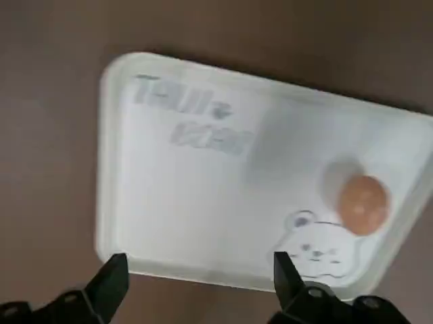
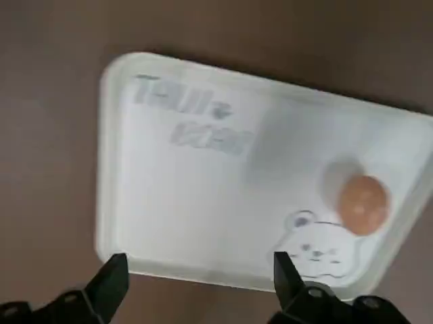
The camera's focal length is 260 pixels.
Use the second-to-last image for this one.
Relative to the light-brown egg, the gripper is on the left.
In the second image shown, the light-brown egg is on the right.
